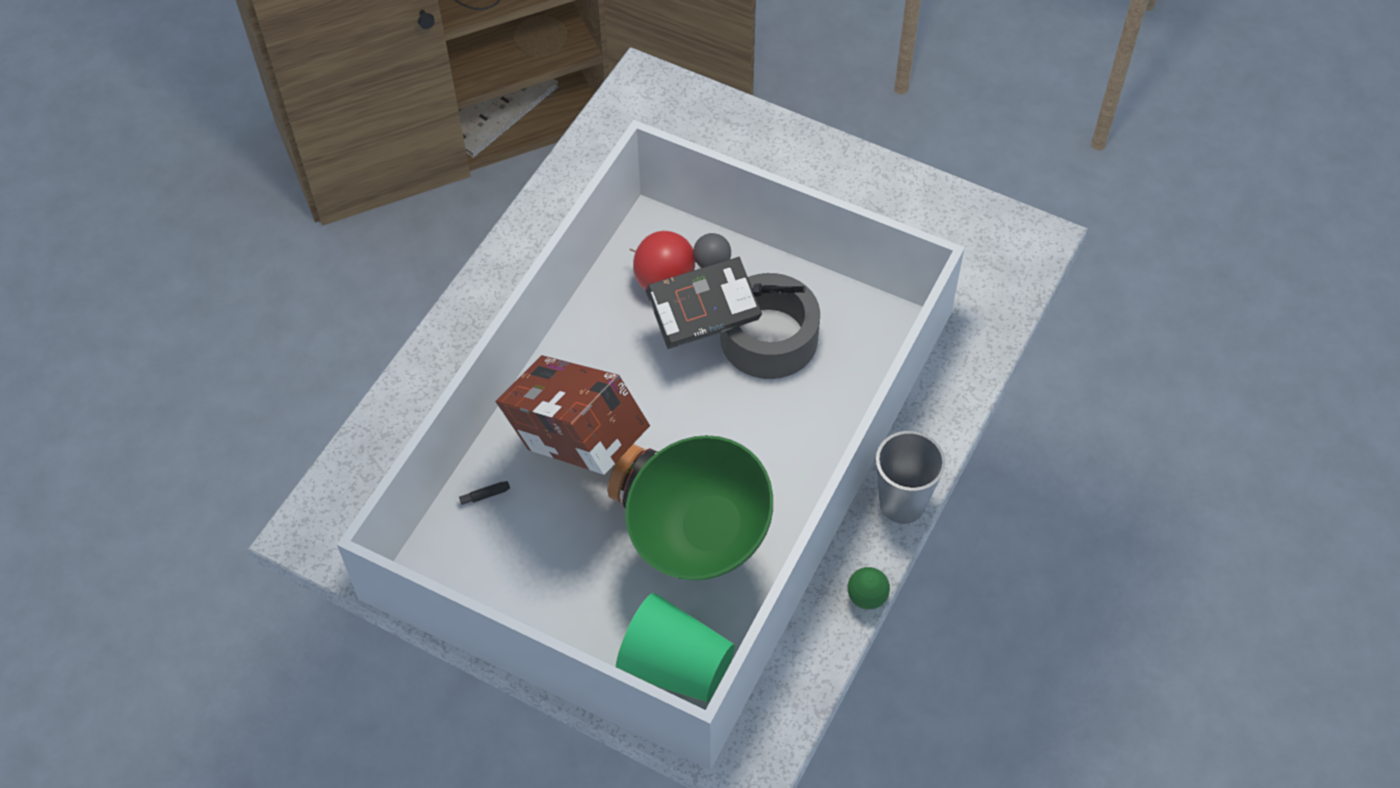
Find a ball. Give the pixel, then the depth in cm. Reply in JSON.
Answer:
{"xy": [711, 250], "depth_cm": 188.3}

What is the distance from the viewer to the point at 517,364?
1.868 metres

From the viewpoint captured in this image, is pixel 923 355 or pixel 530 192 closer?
pixel 923 355

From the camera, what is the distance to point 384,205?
10.169ft

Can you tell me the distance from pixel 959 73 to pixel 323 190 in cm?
120.6

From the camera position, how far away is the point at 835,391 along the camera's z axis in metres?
1.870

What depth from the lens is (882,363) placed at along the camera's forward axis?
1889 millimetres

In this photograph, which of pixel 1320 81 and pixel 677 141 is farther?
pixel 1320 81

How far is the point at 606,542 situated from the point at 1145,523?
1260 mm

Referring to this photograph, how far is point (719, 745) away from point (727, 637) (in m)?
0.122

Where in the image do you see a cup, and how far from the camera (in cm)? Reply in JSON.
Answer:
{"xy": [910, 470], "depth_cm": 178.7}

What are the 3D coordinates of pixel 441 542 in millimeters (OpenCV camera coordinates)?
(-267, 153, 1774)

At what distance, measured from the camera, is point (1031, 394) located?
287.2 cm

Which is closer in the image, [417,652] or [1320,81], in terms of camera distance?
[417,652]

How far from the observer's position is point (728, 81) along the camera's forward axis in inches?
115.70

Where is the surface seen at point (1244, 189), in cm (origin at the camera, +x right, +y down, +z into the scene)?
(98.4, -36.9, 310.5)

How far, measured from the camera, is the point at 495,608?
5.687ft

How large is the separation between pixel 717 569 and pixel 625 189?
512 mm

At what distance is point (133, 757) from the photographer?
254.2 cm
